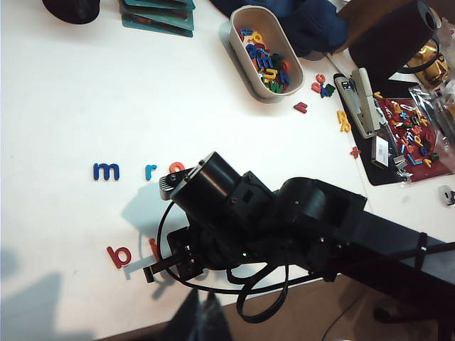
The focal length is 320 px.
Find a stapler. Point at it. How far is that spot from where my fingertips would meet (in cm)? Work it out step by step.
Where the fingertips would meet: pixel (202, 300), depth: about 9.5 cm
Stapler: pixel (354, 90), depth: about 76.8 cm
Ahead = object depth - fingertip depth = 76.8 - 9.5 = 67.3 cm
Right of the fingertips: about 29.6 cm
Down from the fingertips: about -23.0 cm
Straight-line distance = sqrt(ahead^2 + right^2 + down^2) = sqrt(67.3^2 + 29.6^2 + (-23.0)^2) = 77.0 cm
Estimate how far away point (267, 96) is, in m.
0.622
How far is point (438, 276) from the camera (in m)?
0.212
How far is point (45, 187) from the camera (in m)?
0.418
